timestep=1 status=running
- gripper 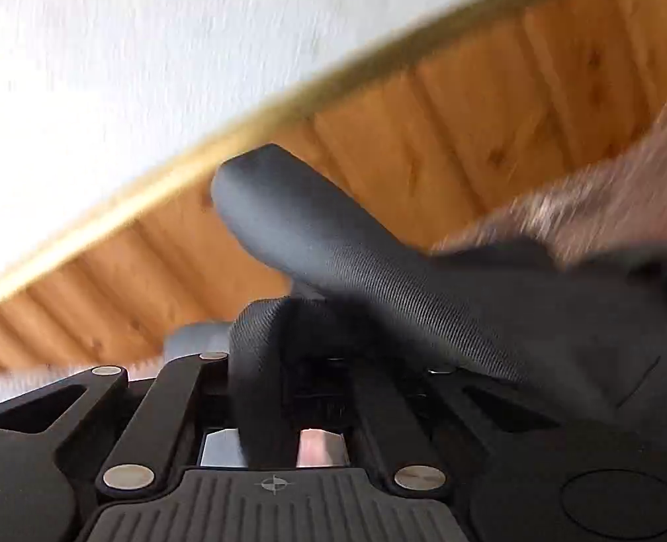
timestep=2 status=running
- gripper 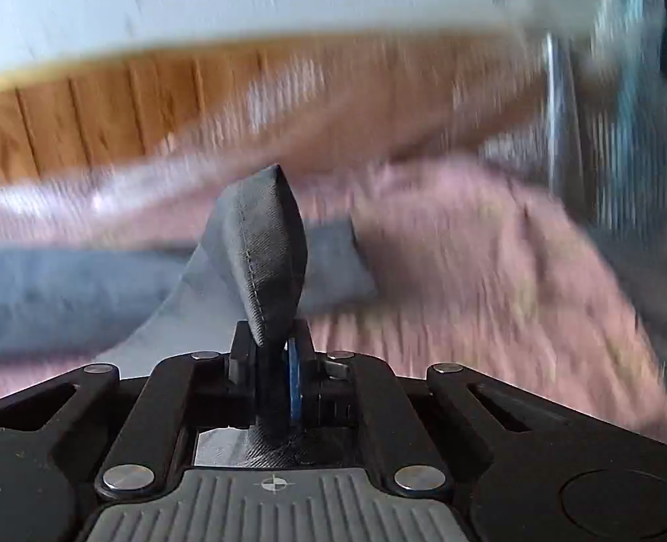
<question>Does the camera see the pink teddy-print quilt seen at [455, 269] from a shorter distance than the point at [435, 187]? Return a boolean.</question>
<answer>true</answer>
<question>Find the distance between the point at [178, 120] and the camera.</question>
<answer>approximately 64.5cm</answer>
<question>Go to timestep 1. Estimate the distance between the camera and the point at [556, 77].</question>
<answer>approximately 32.4cm</answer>
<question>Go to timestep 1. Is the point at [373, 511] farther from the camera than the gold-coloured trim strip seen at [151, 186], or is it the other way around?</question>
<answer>the gold-coloured trim strip seen at [151, 186]</answer>
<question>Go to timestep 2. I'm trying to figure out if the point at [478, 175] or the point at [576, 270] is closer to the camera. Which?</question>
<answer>the point at [576, 270]</answer>
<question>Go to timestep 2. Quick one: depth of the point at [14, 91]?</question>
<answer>approximately 56.9cm</answer>
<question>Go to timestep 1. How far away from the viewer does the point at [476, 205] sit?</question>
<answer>approximately 39.1cm</answer>
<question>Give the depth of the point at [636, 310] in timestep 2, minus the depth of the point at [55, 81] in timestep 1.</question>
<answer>11.6cm</answer>
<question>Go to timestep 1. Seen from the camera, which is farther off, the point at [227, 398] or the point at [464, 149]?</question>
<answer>the point at [464, 149]</answer>
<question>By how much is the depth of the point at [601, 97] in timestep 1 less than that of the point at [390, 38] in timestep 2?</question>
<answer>24.9cm</answer>
